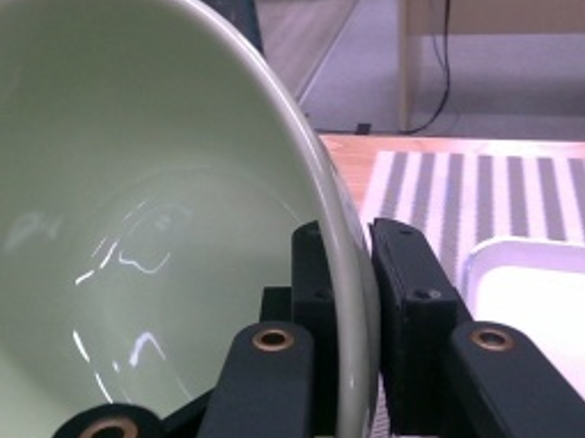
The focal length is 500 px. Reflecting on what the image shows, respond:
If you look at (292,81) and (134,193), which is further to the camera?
(292,81)

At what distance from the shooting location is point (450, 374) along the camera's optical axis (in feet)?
0.23

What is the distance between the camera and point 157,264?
0.17m

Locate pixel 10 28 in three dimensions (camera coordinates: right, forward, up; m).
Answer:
(-0.064, 0.117, 0.043)

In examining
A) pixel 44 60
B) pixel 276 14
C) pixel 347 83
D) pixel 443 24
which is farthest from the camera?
pixel 276 14

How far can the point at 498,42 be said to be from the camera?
2.10 metres

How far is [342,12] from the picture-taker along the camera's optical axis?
2.66 metres

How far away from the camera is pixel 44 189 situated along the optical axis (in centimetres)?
16.9

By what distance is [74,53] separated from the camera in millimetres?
129

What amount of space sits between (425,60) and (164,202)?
208.0 cm

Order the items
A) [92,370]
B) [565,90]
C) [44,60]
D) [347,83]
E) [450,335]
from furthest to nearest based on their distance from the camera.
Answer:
[347,83] > [565,90] > [92,370] > [44,60] > [450,335]

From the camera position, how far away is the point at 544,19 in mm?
1311

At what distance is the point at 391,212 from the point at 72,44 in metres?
0.28

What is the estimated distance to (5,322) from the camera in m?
0.17

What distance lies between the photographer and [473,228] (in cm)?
33.9

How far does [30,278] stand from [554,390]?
0.17 metres

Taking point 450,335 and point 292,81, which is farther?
point 292,81

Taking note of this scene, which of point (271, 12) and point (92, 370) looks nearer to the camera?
point (92, 370)

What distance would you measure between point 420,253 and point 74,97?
0.374ft

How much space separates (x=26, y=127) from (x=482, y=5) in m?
1.43

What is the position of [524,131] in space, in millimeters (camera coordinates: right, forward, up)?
(739, 1562, 277)

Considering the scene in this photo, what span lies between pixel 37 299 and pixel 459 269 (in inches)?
9.35

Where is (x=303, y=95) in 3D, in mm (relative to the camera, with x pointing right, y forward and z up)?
(48, 1980, 487)
